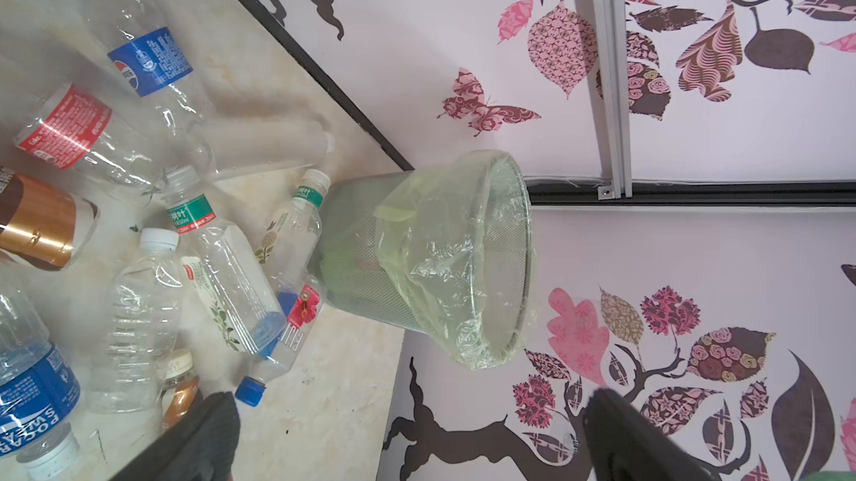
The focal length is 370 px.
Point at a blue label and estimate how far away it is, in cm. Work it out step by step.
Location: (1, 421)
Opposite edges: (3, 386), (33, 440)
Span in pixels = √((33 − 3)² + (440 − 386)²) = 62 px
Real span ≈ 4.4 cm
Depth = focal length × real span / span in pixels = 370 × 4.4 / 62 = 26.3 cm
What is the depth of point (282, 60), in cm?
53.4
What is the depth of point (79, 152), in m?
0.294
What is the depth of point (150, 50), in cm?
33.5
